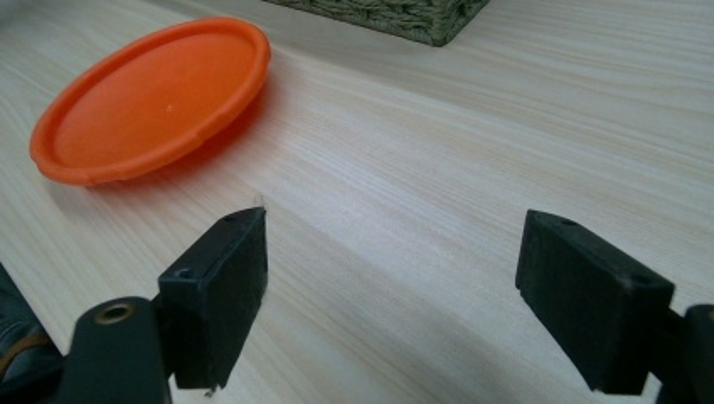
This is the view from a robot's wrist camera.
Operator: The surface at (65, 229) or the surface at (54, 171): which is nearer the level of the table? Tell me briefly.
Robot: It's the surface at (65, 229).
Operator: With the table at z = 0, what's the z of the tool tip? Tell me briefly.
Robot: The drop is 0.044 m.
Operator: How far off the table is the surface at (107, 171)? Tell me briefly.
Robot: It's 0.024 m up.
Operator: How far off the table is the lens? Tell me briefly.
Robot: The camera is at 0.140 m.
